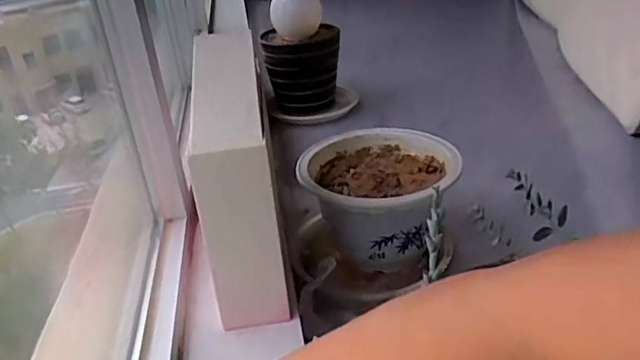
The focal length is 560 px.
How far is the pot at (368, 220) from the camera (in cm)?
93.0
